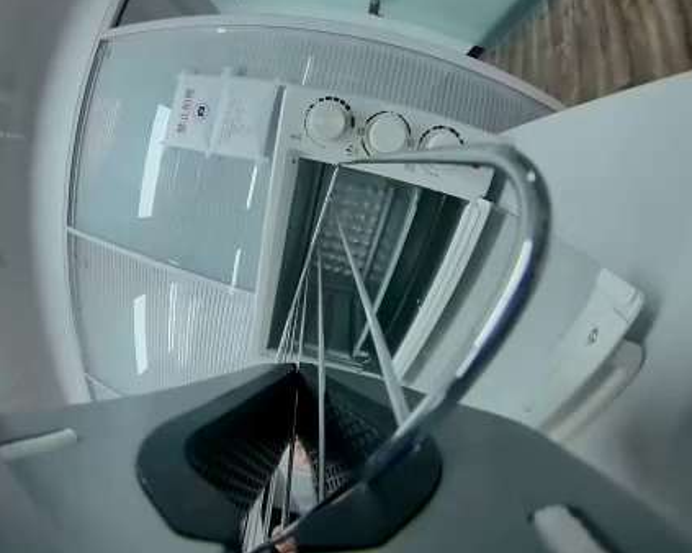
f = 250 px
Compare the spot at (84, 375) with the oven near (385, 134): which one is closer to the camera? the oven near (385, 134)
How far is the spot at (411, 31) from me, looking through this camera? Round it. Spell it out. forty-five inches
Quick sanity check: the spot at (283, 193) more than 6 inches out from the camera? Return a boolean. true
i need the depth for the spot at (121, 234)
Round it. Spell it out. thirty-three inches
Which would the camera see as farther away: the spot at (103, 130) or the spot at (453, 269)? the spot at (103, 130)
